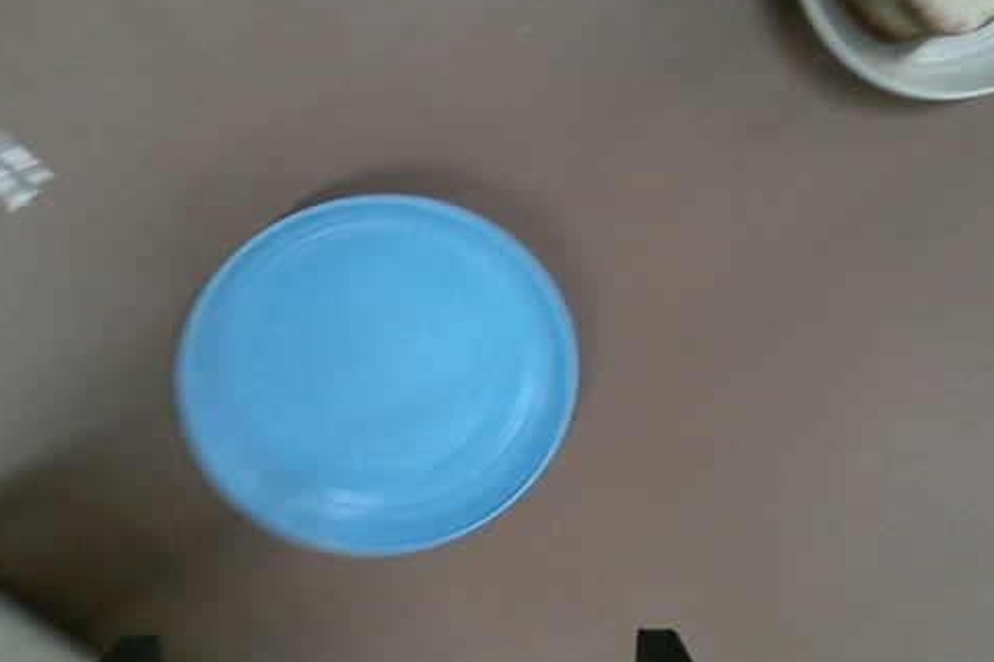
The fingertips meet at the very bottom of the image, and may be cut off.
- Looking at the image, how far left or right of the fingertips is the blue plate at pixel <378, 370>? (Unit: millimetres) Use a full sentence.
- With respect to the gripper tips, the lateral displacement of the blue plate at pixel <378, 370> is 31 millimeters to the left.
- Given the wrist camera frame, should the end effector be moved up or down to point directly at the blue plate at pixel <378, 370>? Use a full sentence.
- To point right at the blue plate at pixel <378, 370>, the image-frame shift for the gripper is up.
